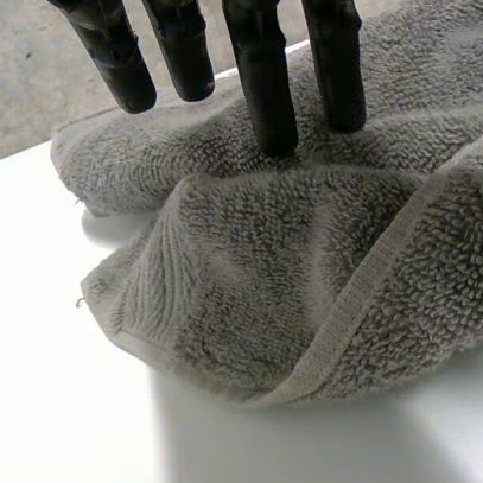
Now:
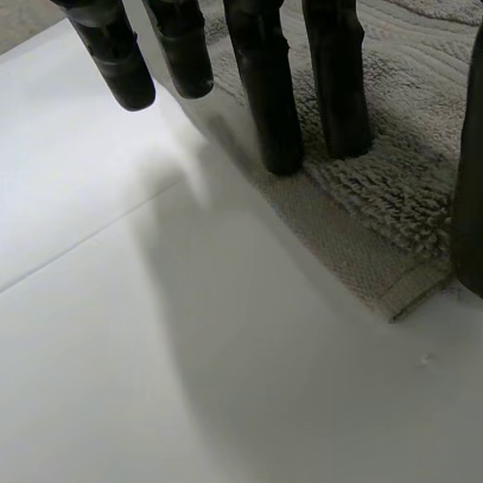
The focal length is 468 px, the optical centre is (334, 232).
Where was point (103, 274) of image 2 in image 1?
out of view
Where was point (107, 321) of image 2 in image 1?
out of view
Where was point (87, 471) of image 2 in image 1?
out of view
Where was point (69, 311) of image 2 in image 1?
out of view
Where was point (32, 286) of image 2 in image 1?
out of view
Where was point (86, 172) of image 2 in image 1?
out of view
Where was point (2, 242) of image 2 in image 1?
out of view
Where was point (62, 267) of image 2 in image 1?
out of view
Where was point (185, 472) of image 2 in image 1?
out of view
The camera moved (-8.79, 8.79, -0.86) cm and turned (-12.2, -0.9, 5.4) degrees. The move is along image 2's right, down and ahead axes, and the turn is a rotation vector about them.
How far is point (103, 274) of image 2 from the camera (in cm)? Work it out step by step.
Same point in image 1: out of view, so can't triangulate
Depth by eye ≈ 15.7 cm
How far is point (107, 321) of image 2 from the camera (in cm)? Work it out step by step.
Same point in image 1: out of view, so can't triangulate
Depth by eye ≈ 14.1 cm
